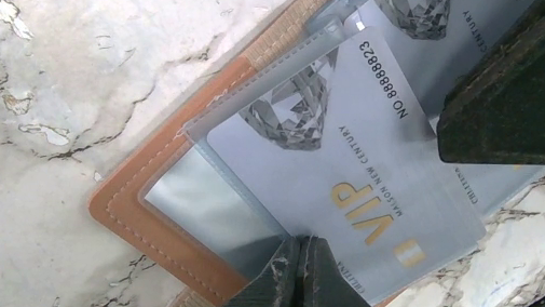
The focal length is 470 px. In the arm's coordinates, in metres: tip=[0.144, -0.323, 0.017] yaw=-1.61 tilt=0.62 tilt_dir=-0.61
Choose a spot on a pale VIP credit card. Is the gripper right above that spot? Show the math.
Pale VIP credit card: pixel (328, 149)
Where the gripper would land: (298, 237)
Gap right in the image ≈ 0.006 m
Gap up in the image ≈ 0.032 m
Image right, in the arm's axes = (cos(yaw), sin(yaw)) = (cos(-1.61), sin(-1.61)) = (-0.039, -0.999)
Image up, in the arm's axes = (-sin(yaw), cos(yaw)) = (0.999, -0.039)
Move = gap right × image right + gap up × image up = 0.006 × (-0.039, -0.999) + 0.032 × (0.999, -0.039) = (0.032, -0.007) m
Target = tip + move = (0.144, -0.323) + (0.032, -0.007) = (0.176, -0.330) m
Distance to move = √(0.032² + (-0.007)²) = 0.033 m
Lined up (within 0.02 m)? 0.033 ≥ 0.02, so no
